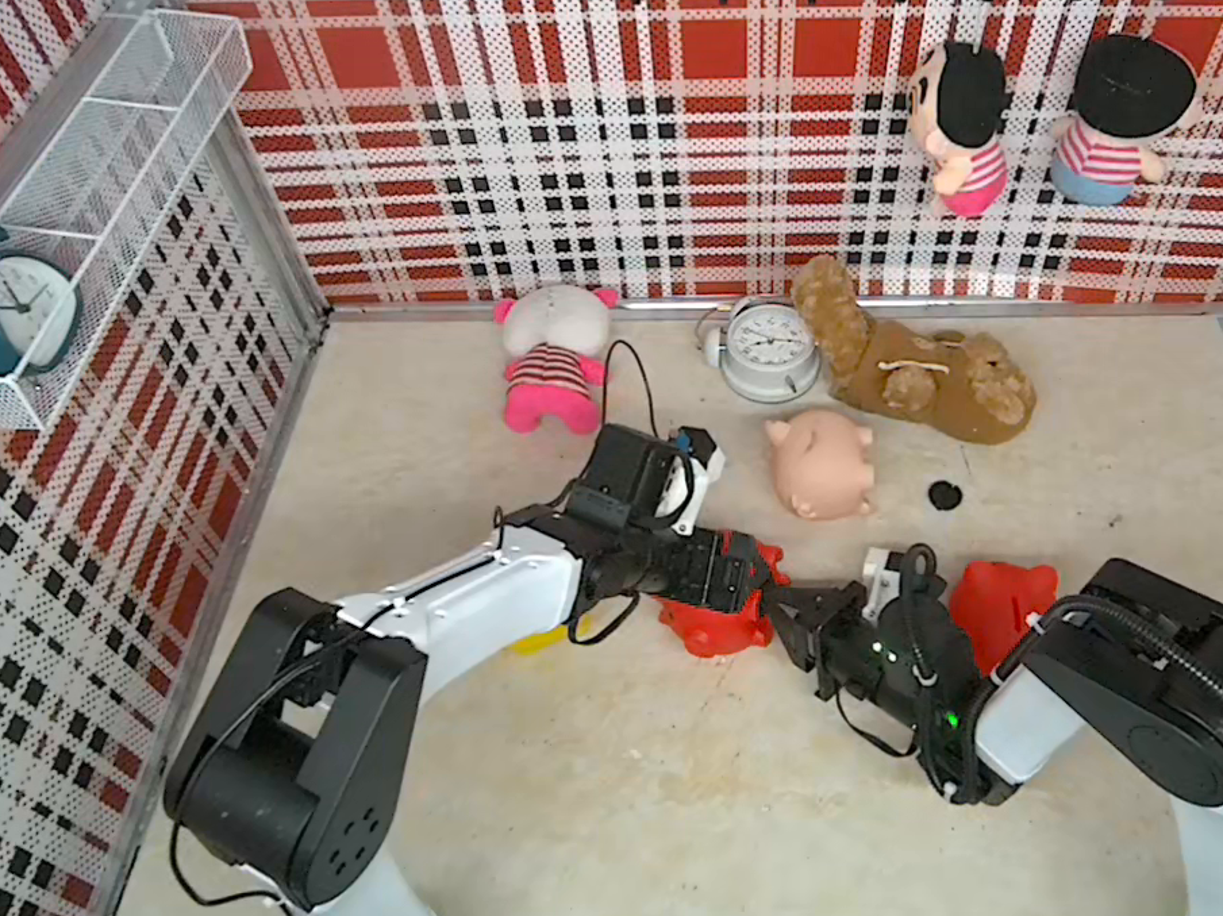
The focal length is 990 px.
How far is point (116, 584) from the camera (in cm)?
89.8
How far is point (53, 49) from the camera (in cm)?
82.2
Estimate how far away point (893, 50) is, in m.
1.018
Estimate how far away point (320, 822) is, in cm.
45.7
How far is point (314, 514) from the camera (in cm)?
103.5
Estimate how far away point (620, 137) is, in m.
1.098
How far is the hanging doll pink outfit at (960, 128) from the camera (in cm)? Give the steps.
Edge pixels: (960, 42), (960, 214)
Real span ≈ 16.5 cm
Span in pixels = 214 − 42 = 172 px
Distance = focal length × real span ÷ span in pixels = 990 × 16.5 ÷ 172 = 95.0 cm
